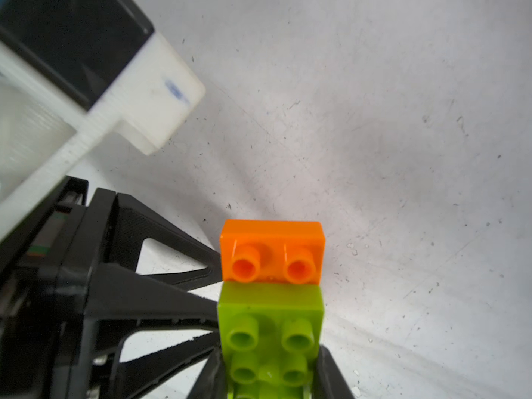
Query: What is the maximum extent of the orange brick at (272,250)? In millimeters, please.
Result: It's about 33 millimeters long.
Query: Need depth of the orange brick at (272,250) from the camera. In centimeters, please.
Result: 8.0 centimeters or so.
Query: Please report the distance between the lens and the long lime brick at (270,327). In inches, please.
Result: 3.1 inches from the camera.
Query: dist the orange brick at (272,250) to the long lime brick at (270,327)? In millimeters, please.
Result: Estimated: 23 millimeters.
